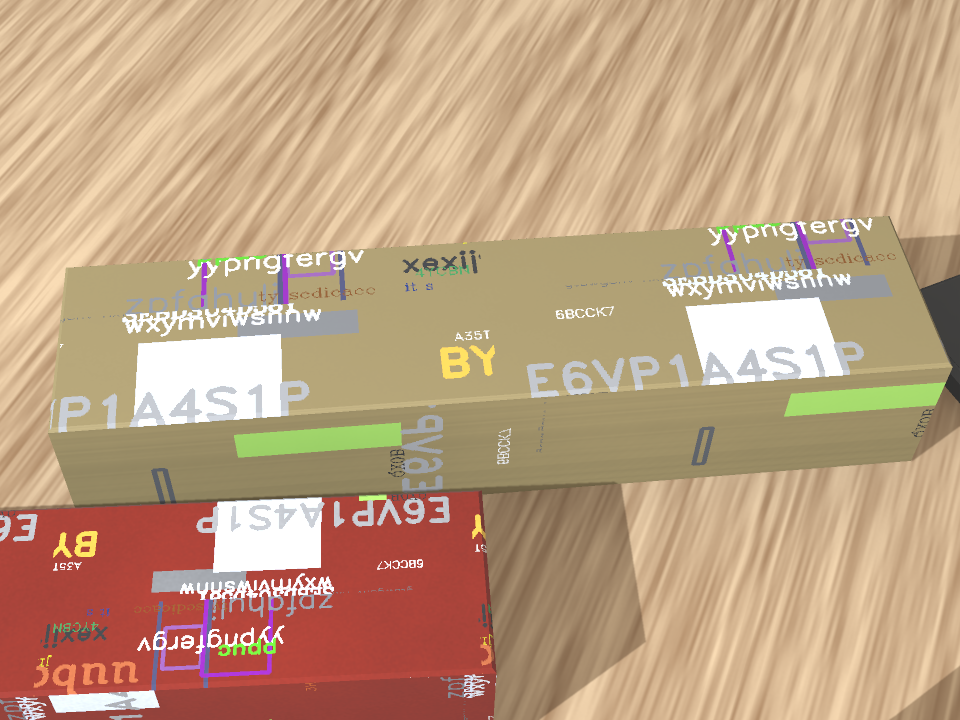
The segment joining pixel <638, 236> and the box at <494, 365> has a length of 2 in.
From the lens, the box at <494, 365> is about 12 in away.
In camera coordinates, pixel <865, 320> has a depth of 13 in.
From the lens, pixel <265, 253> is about 15 in away.
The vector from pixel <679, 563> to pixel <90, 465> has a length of 5 in.
